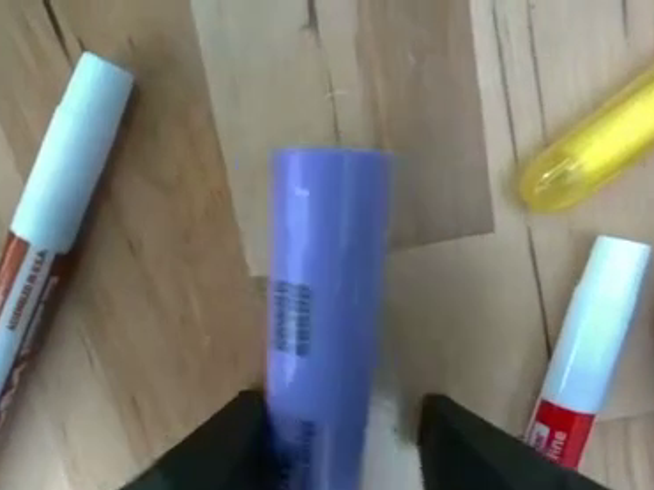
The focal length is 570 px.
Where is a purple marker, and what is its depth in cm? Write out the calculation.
Location: (322, 336)
Edge pixels: (265, 390), (369, 394)
Size in pixels = √((369 - 265)² + (394 - 390)²) = 104 px
Actual size ≈ 1.6 cm
Depth = focal length · actual size / size in pixels = 570 · 1.6 / 104 = 8.8 cm
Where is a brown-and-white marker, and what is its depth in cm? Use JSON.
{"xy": [34, 282], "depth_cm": 9.0}
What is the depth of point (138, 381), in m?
0.10
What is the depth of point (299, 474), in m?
0.09
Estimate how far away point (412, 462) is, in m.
0.11
